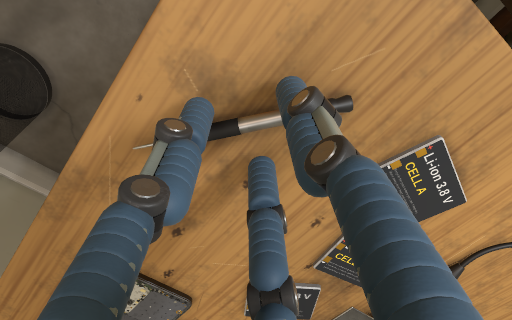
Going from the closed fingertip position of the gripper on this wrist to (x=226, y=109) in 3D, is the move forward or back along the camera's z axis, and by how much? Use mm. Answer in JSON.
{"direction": "forward", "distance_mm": 23}

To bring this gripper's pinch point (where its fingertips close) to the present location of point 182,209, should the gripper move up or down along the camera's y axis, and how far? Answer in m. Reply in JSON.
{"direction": "down", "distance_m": 0.028}

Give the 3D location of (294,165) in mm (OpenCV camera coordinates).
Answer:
(12, 2, 106)

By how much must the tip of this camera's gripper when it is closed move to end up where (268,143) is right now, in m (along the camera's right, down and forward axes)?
(0.010, 0.002, 0.036)

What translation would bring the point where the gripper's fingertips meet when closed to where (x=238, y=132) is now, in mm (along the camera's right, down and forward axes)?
(-7, -3, 20)

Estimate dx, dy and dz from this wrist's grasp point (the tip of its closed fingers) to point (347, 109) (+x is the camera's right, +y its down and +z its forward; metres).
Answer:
(0.053, -0.015, 0.014)

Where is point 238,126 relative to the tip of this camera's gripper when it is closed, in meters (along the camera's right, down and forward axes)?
(-0.007, -0.007, 0.019)

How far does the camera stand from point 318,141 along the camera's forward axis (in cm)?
10.5

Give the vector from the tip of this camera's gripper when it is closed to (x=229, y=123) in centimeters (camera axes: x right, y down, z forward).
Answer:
(-1.2, -0.8, 2.0)

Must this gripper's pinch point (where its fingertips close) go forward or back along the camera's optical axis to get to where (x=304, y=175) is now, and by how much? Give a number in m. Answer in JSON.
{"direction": "back", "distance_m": 0.068}

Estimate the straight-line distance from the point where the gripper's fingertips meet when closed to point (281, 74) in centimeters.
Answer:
4.0

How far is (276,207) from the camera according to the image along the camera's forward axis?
0.522ft

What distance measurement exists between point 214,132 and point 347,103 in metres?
0.075

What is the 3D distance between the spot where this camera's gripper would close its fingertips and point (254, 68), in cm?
3.8

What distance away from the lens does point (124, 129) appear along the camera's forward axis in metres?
0.196

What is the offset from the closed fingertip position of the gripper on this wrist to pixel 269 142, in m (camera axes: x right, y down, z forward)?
(0.011, 0.002, 0.035)

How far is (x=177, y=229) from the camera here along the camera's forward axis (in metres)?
0.240

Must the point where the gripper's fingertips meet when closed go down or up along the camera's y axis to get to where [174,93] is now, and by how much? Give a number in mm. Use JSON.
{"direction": "up", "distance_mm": 25}
